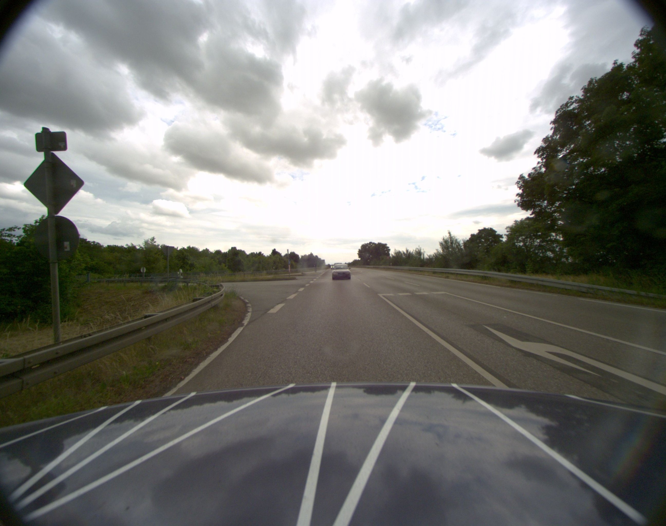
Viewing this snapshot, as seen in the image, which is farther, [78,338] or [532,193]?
[532,193]

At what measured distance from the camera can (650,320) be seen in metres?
5.83

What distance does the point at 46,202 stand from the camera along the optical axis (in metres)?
2.99

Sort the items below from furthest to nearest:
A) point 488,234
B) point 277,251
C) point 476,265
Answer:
point 277,251, point 488,234, point 476,265

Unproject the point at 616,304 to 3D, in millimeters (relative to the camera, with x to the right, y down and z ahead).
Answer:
(8954, 1241, 7428)

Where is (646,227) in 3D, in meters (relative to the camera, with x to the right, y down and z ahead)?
(14.08, -1.73, 10.56)

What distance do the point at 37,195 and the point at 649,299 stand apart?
1399 cm

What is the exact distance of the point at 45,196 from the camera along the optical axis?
117 inches

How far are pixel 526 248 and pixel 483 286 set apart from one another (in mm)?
34774

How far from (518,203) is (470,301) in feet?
28.3

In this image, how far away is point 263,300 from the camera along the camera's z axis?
10870mm

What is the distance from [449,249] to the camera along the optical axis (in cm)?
2438

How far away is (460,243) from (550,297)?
13.4 metres

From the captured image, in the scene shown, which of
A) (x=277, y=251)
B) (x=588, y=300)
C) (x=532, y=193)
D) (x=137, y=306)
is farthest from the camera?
(x=277, y=251)

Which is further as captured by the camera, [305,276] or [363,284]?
[305,276]

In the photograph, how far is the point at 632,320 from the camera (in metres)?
5.81

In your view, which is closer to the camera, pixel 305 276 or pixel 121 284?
pixel 121 284

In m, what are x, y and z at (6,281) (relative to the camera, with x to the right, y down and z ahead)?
(-16.73, 0.79, 11.93)

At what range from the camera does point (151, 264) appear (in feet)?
121

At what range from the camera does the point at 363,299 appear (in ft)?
34.1

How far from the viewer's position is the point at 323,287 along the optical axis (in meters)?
16.3

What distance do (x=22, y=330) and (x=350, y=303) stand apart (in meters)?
14.4

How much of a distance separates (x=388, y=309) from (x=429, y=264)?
23.5 metres
